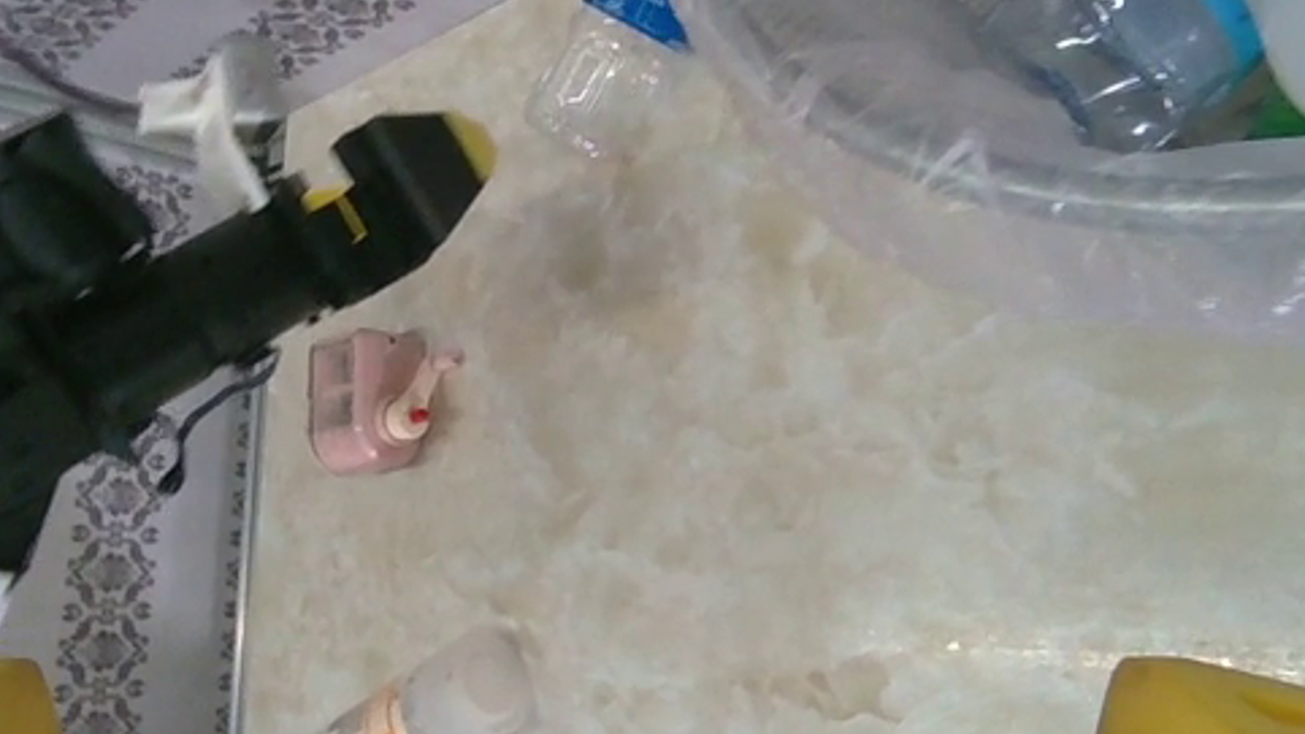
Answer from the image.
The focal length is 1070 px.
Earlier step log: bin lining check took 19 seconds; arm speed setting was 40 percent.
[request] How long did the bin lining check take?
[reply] 19 seconds
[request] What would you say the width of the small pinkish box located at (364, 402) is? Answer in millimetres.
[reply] ~84 mm.
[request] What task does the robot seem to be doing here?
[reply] Probably clearing or sorting items on a table
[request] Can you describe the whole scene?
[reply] The view looks down on a cream, marble-patterned surface with several items spread on it, including a pinkish dispenser and clear plastic. A dark robot arm or tool with yellow parts reaches in from the left, and a plastic-lined container with bottles is at the top right. Patterned wall or floor covering shows along the left side, and yellow parts poke in at the bottom corners.
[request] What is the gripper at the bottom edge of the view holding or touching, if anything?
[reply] Nothing that can be seen
